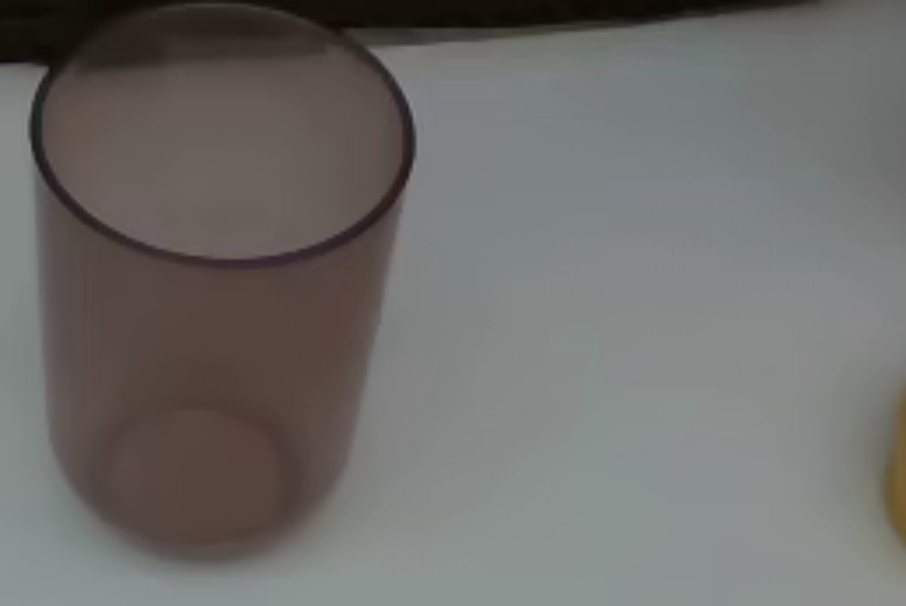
Question: Is the cup too wide for the jaws at an opening of 100 millimeters? (Y/N)
Answer: N

Question: For horizontal centring in the photo, must the cup travel left or right?
Answer: right

